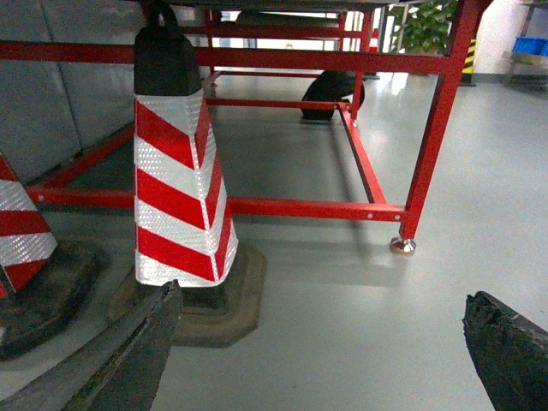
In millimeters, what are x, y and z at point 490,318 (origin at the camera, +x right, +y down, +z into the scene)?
(54, 28, 87)

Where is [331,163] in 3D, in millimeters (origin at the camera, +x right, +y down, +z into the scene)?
(263, -253, 1739)

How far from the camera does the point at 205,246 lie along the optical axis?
73.9 centimetres

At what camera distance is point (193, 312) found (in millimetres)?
802

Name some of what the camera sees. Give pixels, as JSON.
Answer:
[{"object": "green plant", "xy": [428, 20]}]

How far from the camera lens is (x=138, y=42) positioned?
0.594 m

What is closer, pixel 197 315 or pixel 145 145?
pixel 145 145

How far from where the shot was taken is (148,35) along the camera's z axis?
0.595 m

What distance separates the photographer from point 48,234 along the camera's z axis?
2.809 ft

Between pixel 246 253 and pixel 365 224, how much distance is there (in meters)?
0.473

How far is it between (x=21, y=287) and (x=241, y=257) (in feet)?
1.712

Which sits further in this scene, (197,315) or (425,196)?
(425,196)

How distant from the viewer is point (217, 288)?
2.594ft

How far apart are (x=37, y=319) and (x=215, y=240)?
1.417 ft

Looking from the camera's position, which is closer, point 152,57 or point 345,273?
point 152,57

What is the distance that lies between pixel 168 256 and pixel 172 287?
69.7 centimetres

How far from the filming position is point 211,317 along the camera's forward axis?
798 millimetres

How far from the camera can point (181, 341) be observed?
0.760 metres
